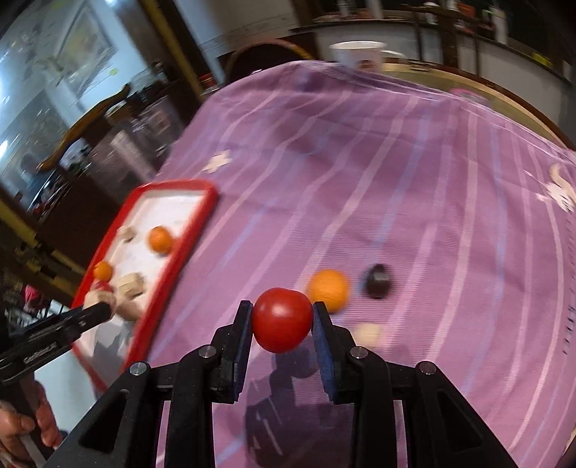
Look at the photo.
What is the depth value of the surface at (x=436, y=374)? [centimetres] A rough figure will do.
6 cm
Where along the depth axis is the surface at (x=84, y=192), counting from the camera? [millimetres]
495 mm
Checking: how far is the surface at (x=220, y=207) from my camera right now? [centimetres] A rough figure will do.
29 cm
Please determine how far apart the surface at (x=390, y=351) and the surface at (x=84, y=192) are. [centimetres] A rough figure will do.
80 cm
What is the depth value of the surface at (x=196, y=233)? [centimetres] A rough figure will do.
26 cm
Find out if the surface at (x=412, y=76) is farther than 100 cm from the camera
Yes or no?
no
